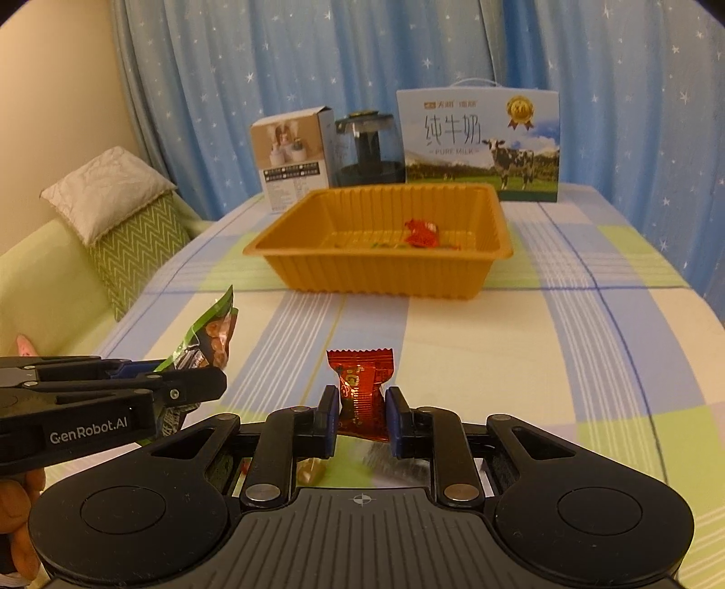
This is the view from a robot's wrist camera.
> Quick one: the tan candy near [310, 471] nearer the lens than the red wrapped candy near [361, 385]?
Nope
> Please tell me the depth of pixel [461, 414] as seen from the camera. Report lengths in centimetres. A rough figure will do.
Approx. 24 centimetres
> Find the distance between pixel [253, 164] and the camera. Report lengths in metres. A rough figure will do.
Approx. 1.14 metres
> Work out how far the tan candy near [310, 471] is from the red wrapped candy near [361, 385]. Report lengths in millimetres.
Approx. 107 millimetres
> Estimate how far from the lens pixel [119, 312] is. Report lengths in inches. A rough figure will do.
Approx. 41 inches
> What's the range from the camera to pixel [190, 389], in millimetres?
Approx. 146 millimetres
